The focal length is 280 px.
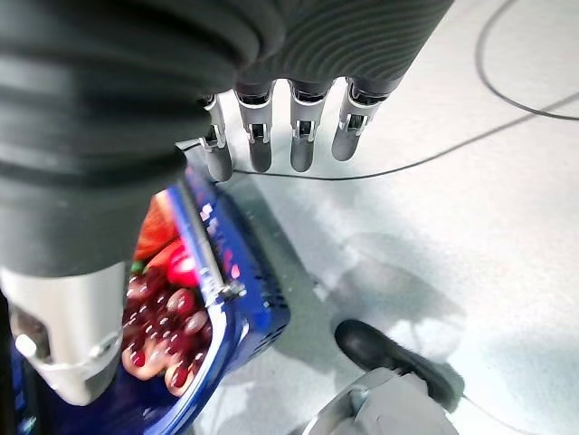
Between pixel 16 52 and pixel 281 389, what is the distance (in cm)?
64.8

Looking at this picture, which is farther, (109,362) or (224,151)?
(224,151)

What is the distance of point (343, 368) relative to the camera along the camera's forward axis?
555 millimetres

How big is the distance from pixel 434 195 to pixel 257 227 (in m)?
0.383

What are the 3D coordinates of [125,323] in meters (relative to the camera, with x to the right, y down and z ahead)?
(-0.211, 0.127, 0.403)

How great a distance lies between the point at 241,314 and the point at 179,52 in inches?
9.12

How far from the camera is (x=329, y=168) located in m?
0.655

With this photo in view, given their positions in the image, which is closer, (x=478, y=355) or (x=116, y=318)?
(x=116, y=318)

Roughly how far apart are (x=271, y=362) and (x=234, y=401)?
0.118m

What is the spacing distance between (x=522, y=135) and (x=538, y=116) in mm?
47

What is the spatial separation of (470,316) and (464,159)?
29.5 cm

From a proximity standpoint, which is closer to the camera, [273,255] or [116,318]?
[116,318]

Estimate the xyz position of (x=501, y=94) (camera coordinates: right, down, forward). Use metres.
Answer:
(0.448, -0.274, 0.568)

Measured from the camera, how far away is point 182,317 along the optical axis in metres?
0.376

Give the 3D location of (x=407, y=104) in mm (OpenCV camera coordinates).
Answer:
(287, -280, 628)

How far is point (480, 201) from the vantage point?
1.758ft

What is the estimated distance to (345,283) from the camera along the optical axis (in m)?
0.586

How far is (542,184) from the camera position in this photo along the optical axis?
0.507 metres

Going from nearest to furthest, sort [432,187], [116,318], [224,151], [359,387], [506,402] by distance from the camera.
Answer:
1. [116,318]
2. [224,151]
3. [359,387]
4. [506,402]
5. [432,187]

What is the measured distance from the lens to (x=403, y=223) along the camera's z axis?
1.883 feet

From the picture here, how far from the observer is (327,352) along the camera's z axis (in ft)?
1.871

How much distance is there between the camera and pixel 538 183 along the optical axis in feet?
1.673

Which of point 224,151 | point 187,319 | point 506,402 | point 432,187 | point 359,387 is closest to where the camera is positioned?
point 224,151
